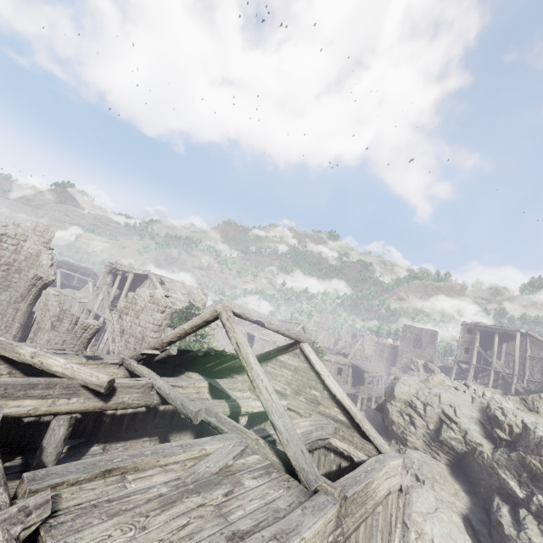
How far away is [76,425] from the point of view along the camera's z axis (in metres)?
9.71

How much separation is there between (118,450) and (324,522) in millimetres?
9864

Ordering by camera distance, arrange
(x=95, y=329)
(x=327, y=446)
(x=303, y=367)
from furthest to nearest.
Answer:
(x=95, y=329) → (x=303, y=367) → (x=327, y=446)

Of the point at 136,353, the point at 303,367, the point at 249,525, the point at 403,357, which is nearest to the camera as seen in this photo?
the point at 249,525

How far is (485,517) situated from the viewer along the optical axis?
12414mm

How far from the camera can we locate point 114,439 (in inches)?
420

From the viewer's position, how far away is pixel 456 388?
687 inches

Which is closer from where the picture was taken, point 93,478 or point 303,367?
point 93,478

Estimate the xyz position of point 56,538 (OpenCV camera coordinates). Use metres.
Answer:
(-2.43, 3.02, 3.07)

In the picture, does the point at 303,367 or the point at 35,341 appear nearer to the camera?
the point at 303,367

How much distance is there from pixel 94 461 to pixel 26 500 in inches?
49.3

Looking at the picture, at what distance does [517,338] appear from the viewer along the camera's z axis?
34031 mm

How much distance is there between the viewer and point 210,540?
362 centimetres

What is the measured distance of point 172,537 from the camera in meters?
3.49

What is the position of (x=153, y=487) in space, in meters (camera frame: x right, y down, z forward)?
(-1.87, 3.42, 4.30)

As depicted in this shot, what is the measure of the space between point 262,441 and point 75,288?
53.3 meters

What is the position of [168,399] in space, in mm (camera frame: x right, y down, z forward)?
(-3224, 3994, 8492)

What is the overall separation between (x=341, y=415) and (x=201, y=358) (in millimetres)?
5899

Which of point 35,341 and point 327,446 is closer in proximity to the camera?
point 327,446

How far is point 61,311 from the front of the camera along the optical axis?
16.0 m

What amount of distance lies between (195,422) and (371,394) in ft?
96.7

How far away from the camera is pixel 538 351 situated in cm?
3359

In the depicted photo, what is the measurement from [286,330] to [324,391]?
277 centimetres
